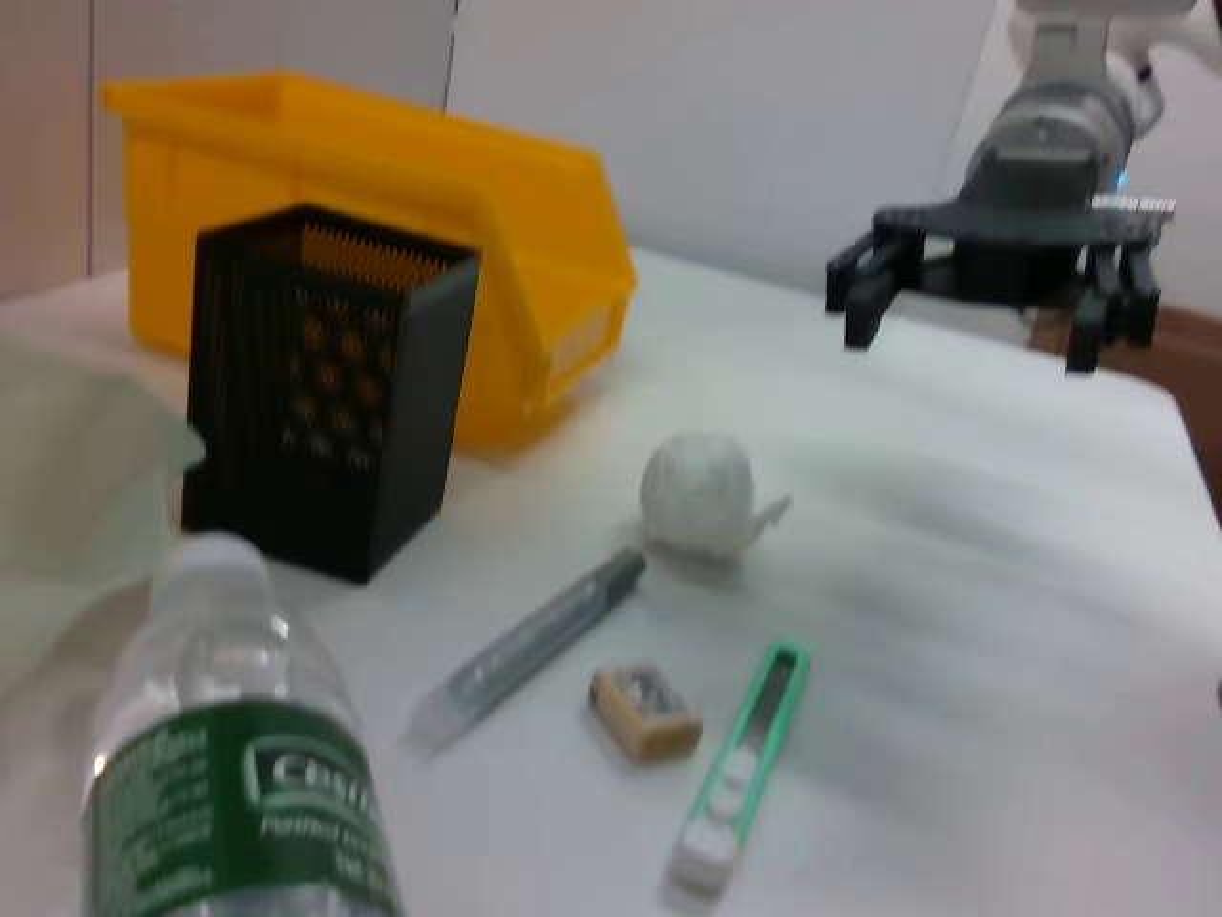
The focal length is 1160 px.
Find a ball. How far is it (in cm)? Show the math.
Pixel: (695, 490)
Endpoints: (653, 452), (747, 549)
Apparent span = sqrt((747 - 653)^2 + (549 - 452)^2) = 135 px
Physical span ≈ 5.3 cm
Distance = focal length * physical span / apparent span = 1160 * 5.3 / 135 = 45.5 cm
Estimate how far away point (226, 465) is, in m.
0.396
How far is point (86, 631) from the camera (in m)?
0.352
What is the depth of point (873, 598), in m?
0.464
